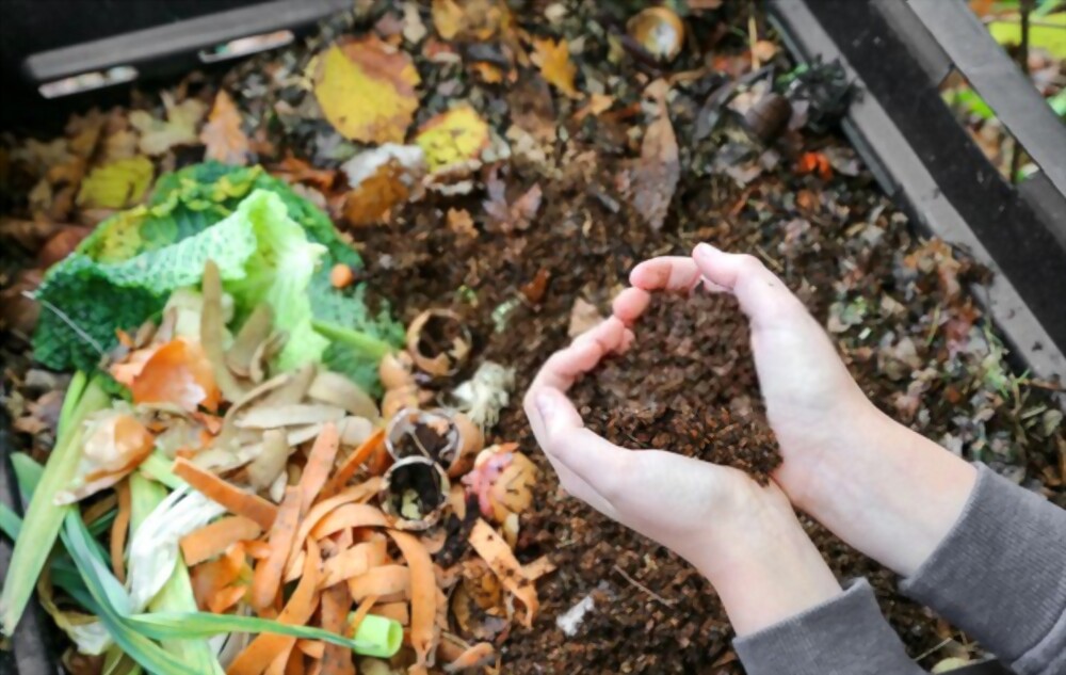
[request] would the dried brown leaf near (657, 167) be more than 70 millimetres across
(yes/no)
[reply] No.
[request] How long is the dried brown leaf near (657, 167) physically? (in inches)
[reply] It's about 4.3 inches long.
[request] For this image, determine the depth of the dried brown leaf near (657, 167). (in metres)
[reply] About 1.085 metres.
